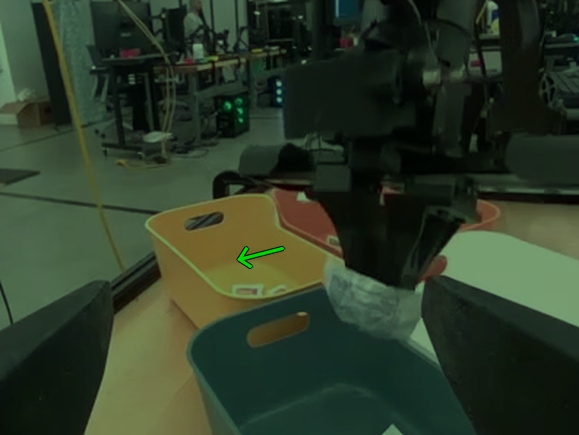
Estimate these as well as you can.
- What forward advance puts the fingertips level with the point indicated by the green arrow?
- About 39.5 centimetres
